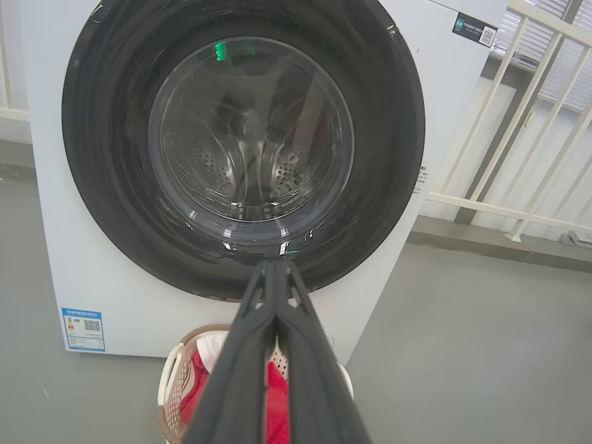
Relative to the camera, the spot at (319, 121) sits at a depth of 466 mm.
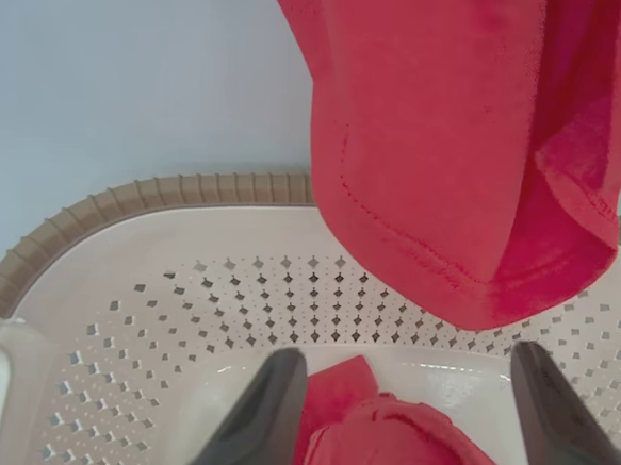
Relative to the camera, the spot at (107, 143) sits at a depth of 244 mm.
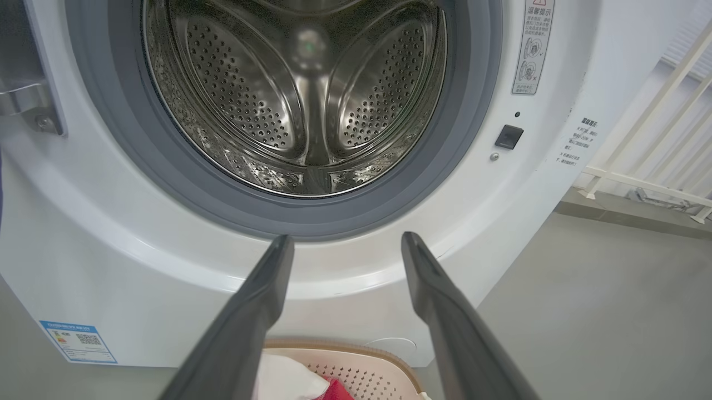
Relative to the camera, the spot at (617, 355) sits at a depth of 719 mm.
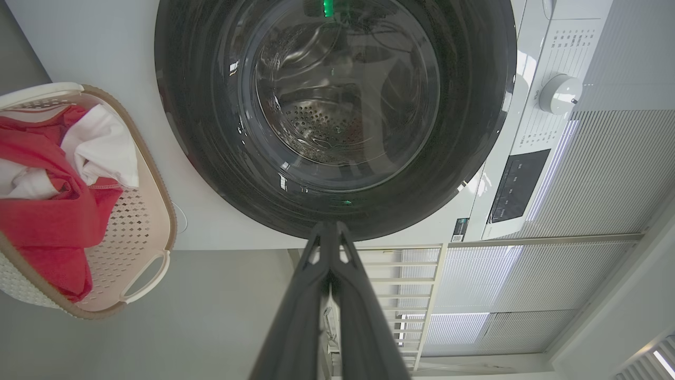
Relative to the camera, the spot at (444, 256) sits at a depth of 1800 mm.
